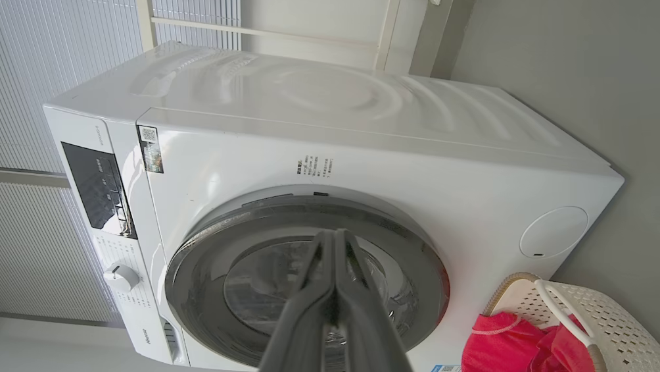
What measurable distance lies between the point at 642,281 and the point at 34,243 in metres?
2.536

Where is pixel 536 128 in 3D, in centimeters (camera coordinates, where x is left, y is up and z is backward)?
(-36.5, 10.1, -59.0)

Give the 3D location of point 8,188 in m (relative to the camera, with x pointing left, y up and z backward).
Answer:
(1.661, -0.009, -1.592)

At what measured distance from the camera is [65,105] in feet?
1.322

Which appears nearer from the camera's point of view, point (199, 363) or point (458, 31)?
point (199, 363)

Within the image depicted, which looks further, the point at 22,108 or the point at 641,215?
the point at 22,108

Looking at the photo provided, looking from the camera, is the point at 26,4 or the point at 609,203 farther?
the point at 26,4

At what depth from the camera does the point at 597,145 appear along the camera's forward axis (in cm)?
54.9

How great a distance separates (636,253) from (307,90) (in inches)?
22.20

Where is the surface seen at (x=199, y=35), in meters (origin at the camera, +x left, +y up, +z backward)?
(0.515, 0.588, -1.306)

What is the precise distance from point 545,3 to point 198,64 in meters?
0.738

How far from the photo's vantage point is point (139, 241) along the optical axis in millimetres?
497

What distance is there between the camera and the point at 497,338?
0.549m

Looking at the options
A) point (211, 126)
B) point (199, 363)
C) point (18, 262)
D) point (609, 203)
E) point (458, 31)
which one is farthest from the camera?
point (18, 262)

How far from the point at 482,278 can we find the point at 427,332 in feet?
0.450

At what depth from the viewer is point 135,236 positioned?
1.617 feet

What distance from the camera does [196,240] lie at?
446 mm

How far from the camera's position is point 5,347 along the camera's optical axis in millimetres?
1758

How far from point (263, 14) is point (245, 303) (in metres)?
1.125

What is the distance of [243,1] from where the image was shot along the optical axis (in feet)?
4.160

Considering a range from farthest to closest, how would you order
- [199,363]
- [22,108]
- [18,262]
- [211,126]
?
[18,262], [22,108], [199,363], [211,126]

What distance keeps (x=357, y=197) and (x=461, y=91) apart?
476 mm

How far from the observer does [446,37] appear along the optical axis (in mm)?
1107
